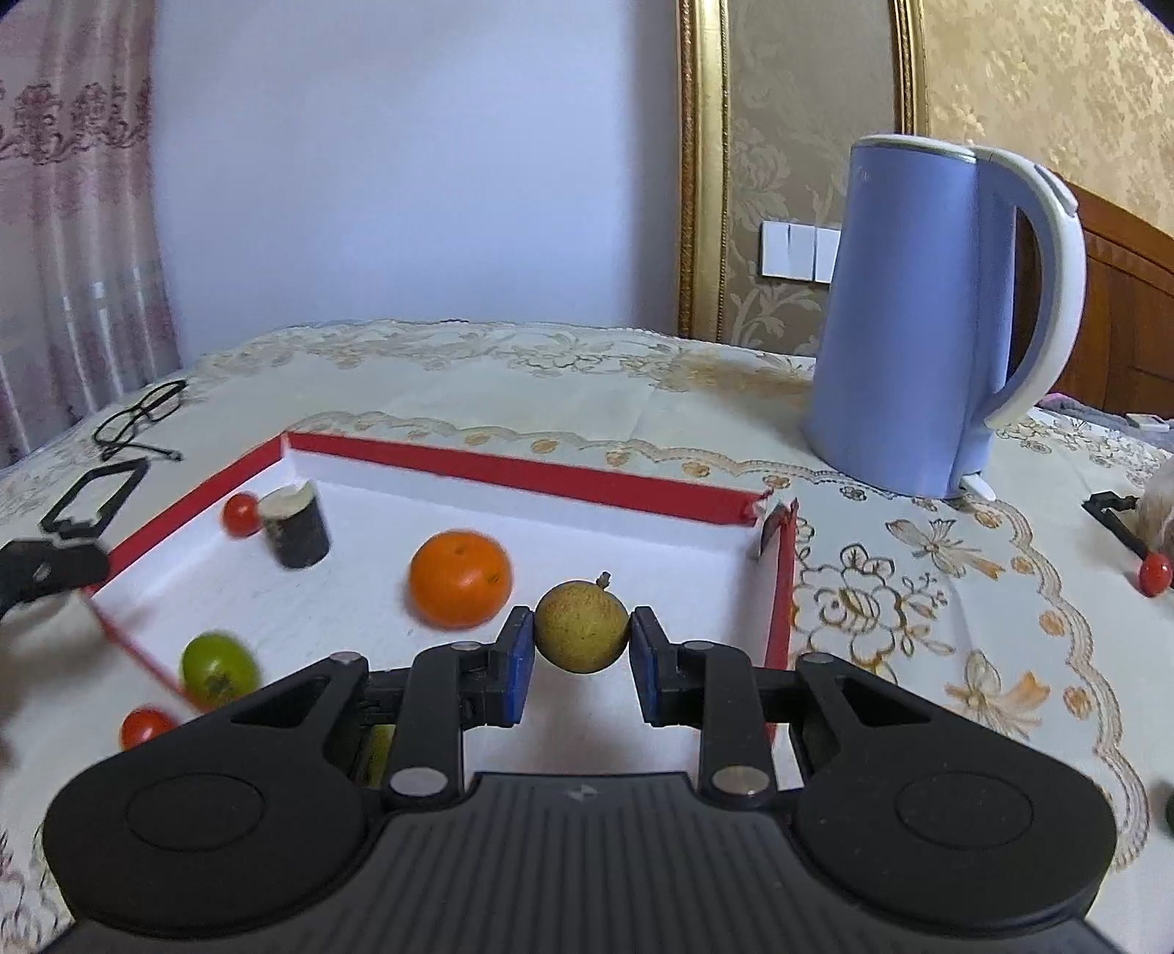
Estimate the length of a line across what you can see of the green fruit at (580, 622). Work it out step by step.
Physical span ≈ 2.4 cm
Edge pixels: (570, 581), (592, 672)
Span in the image = sqrt((592 - 570)^2 + (672 - 581)^2) = 94 px
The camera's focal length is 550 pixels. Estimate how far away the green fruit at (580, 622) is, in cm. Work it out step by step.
Depth = focal length * physical span / span in the image = 550 * 2.4 / 94 = 14.0 cm
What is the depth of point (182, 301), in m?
1.044
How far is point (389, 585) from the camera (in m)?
0.252
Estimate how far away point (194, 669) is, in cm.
16.2
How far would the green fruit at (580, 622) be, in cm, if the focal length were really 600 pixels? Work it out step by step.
Depth = focal length * physical span / span in the image = 600 * 2.4 / 94 = 15.3 cm
